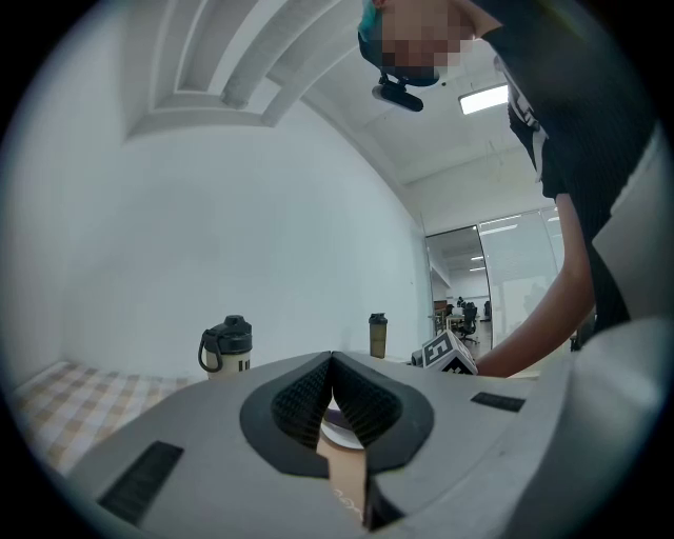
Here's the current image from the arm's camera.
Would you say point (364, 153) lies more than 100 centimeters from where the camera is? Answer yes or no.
yes

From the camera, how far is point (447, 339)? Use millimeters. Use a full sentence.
Point (447, 339) sits 222 millimeters from the camera.

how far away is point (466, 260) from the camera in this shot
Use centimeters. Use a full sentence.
From the lens, point (466, 260) is about 270.0 centimeters away.

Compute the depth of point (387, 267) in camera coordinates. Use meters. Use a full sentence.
The depth of point (387, 267) is 1.347 meters.

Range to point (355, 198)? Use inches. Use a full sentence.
Looking through the camera, point (355, 198) is about 44.4 inches away.

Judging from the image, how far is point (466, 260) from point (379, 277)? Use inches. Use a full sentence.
Measured point to point, point (466, 260) and point (379, 277) are 107.5 inches apart.

